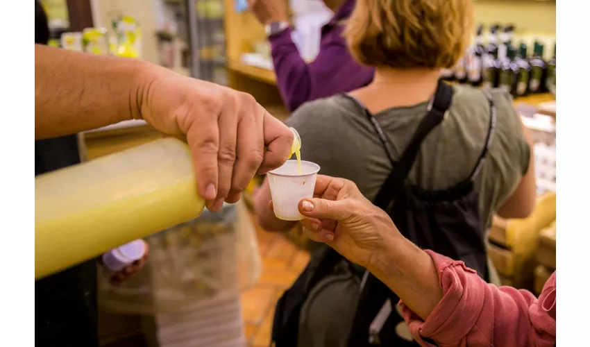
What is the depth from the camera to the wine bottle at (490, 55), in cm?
202.5
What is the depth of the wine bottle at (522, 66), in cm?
199.6
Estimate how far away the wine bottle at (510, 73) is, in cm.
200.2
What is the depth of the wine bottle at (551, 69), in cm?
190.5
